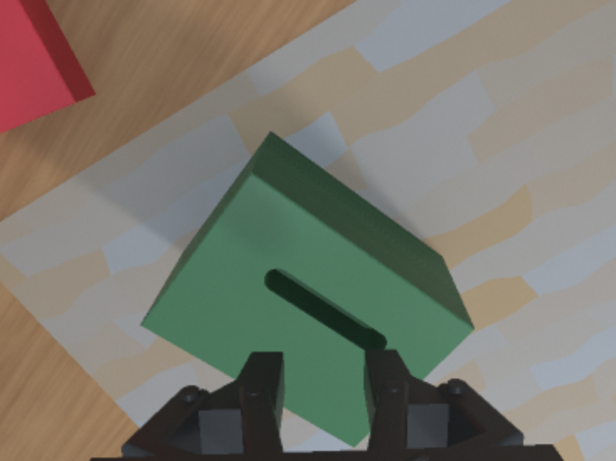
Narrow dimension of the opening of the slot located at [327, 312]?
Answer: 0.009 m
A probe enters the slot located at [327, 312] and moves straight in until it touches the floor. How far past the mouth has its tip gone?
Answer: 0.015 m
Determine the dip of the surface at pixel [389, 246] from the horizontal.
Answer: 90°
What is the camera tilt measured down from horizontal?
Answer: 67°
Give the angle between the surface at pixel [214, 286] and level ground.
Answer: 0°
